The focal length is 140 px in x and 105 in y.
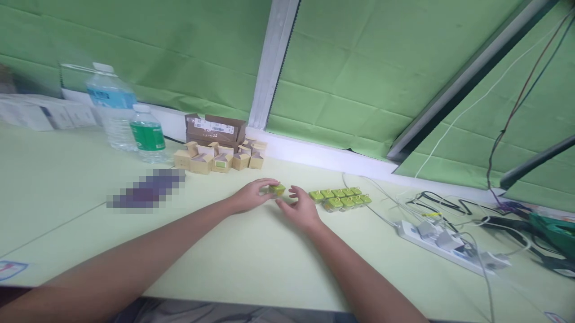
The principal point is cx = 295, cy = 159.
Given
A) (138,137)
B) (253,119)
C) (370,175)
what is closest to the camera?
(138,137)

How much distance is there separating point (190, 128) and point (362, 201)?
0.682 meters

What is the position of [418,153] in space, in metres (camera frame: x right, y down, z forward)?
(0.612, -0.041, 0.715)

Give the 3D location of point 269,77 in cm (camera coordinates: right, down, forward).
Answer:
(-10.2, -43.8, 57.2)

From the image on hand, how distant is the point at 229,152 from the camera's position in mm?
512

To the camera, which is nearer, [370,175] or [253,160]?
[253,160]

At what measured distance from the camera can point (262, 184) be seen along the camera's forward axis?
1.303 feet

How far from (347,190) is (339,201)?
0.335ft

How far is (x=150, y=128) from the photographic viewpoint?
414mm

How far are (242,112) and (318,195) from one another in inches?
25.42

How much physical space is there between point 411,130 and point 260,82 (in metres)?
0.782

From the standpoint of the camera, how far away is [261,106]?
65.0 cm

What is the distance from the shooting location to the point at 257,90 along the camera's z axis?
2.001 ft

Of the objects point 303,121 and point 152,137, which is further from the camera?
point 303,121

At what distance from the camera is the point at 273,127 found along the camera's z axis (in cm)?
72.3

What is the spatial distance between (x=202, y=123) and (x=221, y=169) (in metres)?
0.216

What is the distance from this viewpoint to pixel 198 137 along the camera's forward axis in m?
0.506

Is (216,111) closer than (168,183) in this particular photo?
No

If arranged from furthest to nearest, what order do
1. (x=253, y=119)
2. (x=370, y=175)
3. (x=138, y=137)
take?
(x=370, y=175) > (x=253, y=119) > (x=138, y=137)

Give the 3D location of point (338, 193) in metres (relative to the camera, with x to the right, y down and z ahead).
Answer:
(0.154, 0.159, 0.511)

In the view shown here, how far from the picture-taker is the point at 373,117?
0.704m

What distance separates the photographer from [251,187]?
0.372 metres

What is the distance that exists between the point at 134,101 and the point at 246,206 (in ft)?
1.832
